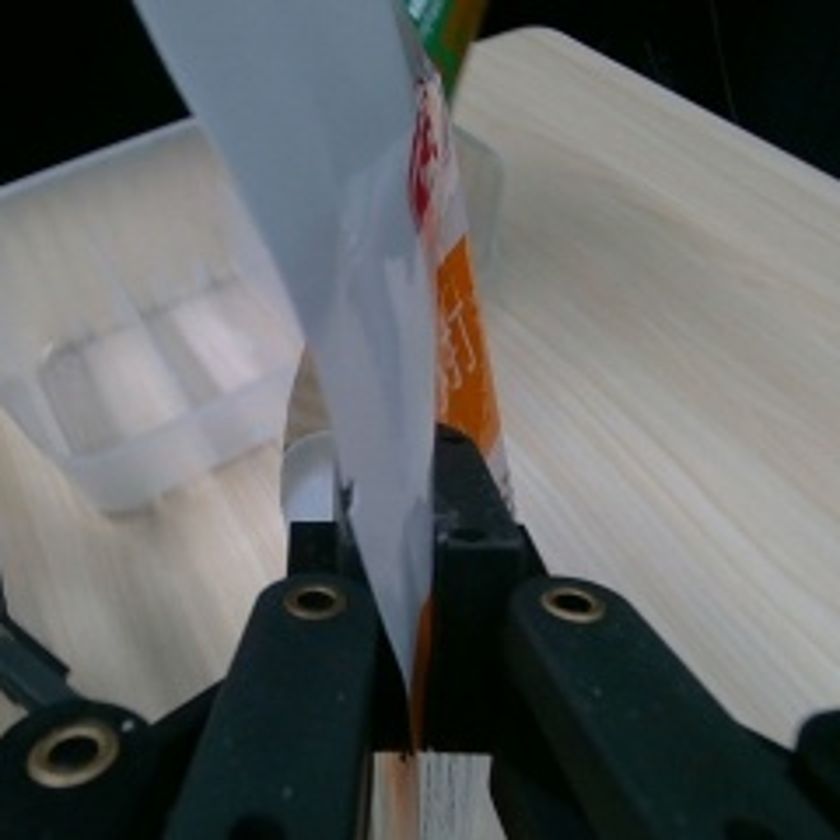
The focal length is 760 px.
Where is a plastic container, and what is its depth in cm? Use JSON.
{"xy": [103, 264], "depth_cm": 40.0}
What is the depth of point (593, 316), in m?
0.399
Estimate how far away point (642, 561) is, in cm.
30.6
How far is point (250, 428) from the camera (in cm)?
34.1
